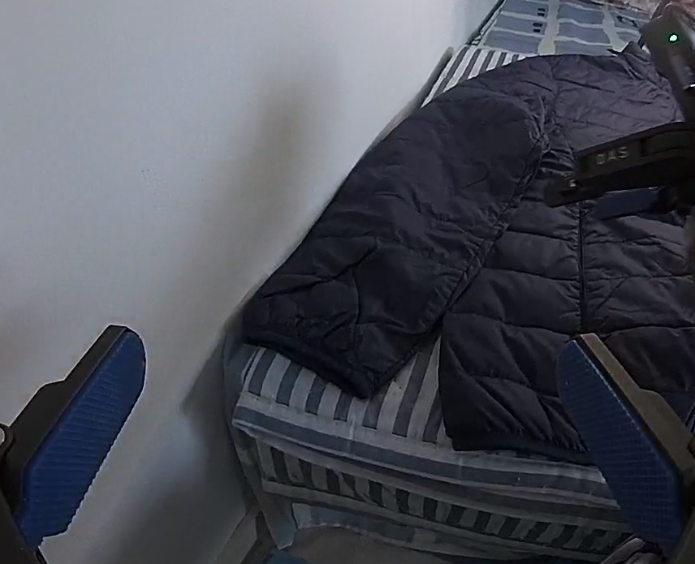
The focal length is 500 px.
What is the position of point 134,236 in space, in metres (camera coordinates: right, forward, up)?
(-0.130, 0.283, 0.024)

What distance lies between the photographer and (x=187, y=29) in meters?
0.264

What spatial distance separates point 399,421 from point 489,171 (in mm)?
293

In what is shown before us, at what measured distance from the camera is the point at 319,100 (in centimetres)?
44.7

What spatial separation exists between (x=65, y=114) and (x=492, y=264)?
0.350m

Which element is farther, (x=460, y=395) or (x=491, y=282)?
(x=491, y=282)

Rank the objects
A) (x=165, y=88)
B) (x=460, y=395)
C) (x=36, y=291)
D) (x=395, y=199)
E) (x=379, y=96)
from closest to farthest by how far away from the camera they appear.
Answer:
(x=36, y=291) < (x=165, y=88) < (x=460, y=395) < (x=395, y=199) < (x=379, y=96)

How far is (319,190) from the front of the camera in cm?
51.0

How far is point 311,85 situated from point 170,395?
0.294 metres

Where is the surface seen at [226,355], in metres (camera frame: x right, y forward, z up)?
(-0.100, 0.407, -0.064)

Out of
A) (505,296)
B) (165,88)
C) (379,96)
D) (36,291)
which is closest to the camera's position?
(36,291)

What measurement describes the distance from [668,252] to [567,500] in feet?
0.792

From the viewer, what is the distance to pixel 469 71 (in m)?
0.757

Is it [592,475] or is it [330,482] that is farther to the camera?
[330,482]

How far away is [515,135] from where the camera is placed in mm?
530

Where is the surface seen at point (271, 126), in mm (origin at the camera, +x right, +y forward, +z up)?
(-63, 389, 126)

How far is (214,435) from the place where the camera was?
439 millimetres

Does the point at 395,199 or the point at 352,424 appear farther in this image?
the point at 395,199

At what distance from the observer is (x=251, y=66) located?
336 millimetres

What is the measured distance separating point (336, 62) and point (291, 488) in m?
0.401

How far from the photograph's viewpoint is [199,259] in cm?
35.3

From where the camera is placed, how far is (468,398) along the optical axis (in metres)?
0.326

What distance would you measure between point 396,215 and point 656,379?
0.889 feet
